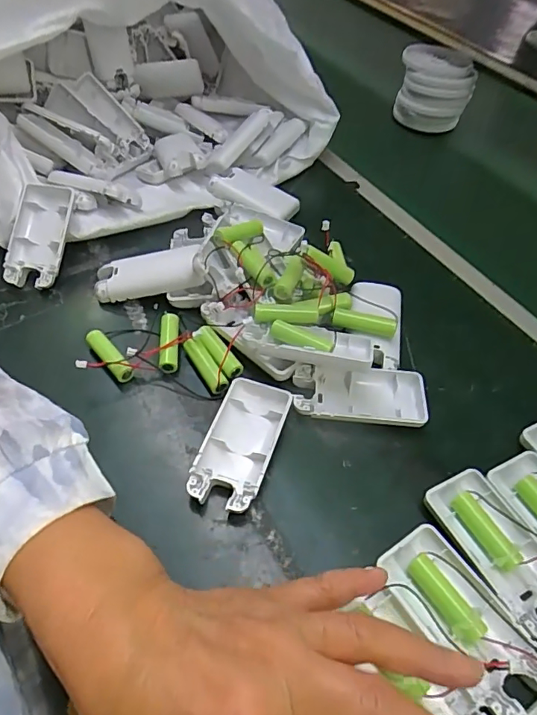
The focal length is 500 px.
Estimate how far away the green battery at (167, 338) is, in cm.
38.9
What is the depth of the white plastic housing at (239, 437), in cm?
34.1
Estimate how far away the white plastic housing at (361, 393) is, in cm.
36.9
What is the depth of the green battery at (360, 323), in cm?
39.4
